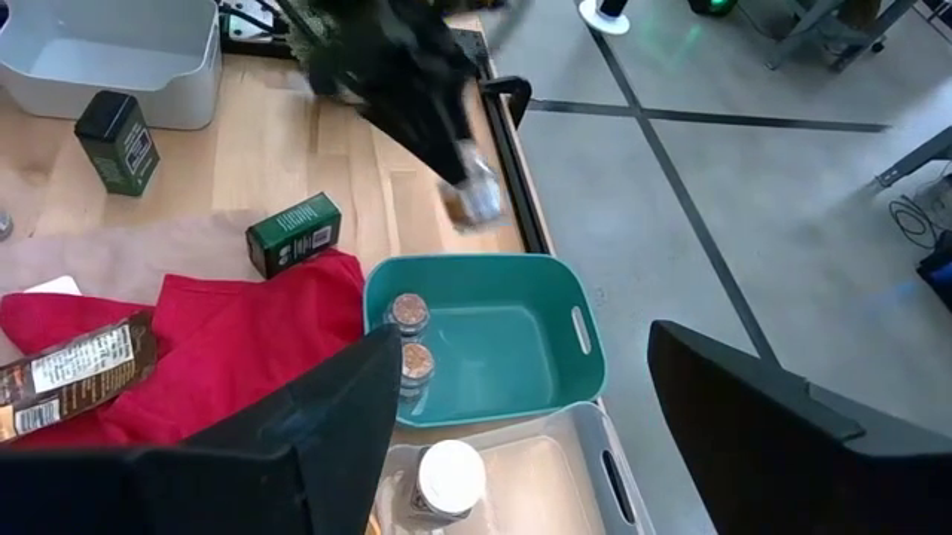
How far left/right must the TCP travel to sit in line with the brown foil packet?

Looks like 31.8 cm left.

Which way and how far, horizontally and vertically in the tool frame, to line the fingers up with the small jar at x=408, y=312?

The gripper should go 7.1 cm left and 13.2 cm down.

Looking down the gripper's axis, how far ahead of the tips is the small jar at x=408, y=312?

Something like 29.2 cm.

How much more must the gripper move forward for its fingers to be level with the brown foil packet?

21.3 cm or so.

